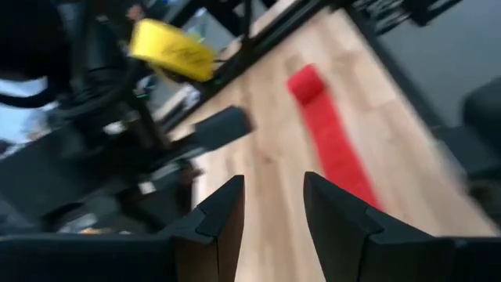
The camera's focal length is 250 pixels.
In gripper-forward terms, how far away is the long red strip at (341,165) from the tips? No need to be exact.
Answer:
Around 20 cm.
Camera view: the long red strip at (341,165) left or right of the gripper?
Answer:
Right.
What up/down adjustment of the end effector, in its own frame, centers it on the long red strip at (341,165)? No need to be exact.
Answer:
Down by 8 cm.
